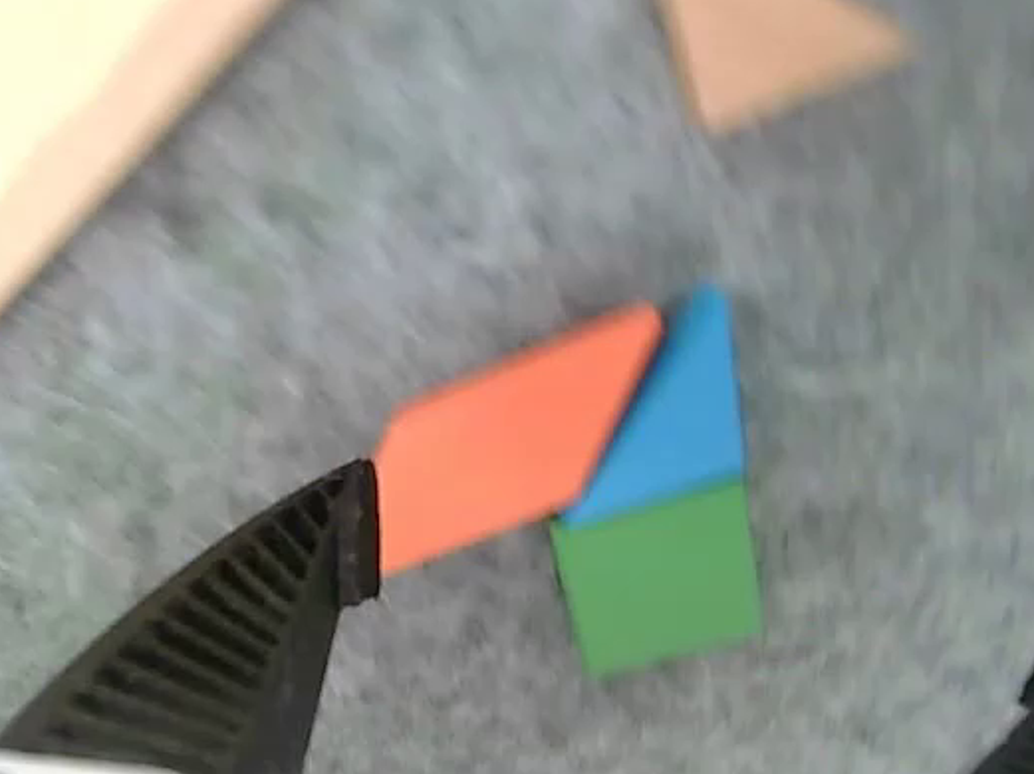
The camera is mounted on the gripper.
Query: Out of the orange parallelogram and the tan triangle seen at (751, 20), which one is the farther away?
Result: orange parallelogram
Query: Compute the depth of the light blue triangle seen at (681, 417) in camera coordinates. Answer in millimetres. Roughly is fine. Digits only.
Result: 155
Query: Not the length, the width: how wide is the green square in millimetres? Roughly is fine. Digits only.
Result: 35
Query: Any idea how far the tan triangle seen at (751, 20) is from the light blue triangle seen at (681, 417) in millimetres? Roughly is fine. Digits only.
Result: 65
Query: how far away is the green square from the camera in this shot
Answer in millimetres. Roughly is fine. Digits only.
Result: 166
